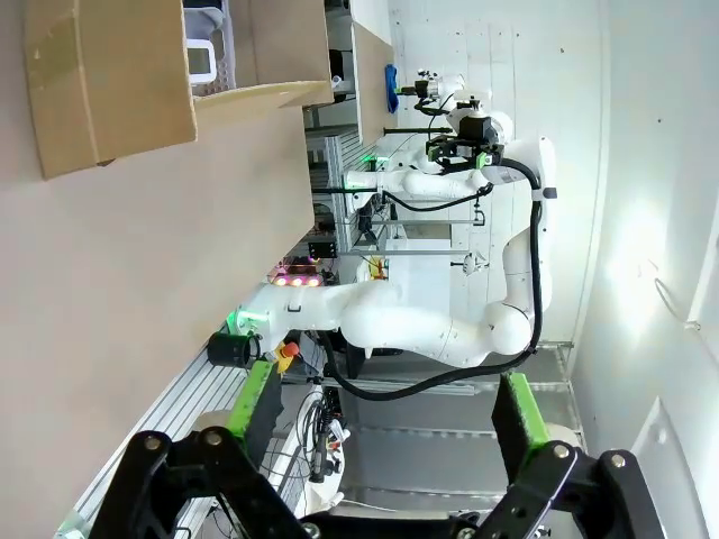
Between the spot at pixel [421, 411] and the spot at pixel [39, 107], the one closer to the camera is the spot at pixel [39, 107].
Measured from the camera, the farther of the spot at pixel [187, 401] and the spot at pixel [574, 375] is the spot at pixel [574, 375].
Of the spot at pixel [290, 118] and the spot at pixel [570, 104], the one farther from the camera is the spot at pixel [570, 104].
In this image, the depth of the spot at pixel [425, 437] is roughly 10.9 ft.
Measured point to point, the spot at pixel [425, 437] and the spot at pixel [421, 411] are 1.0 ft apart.
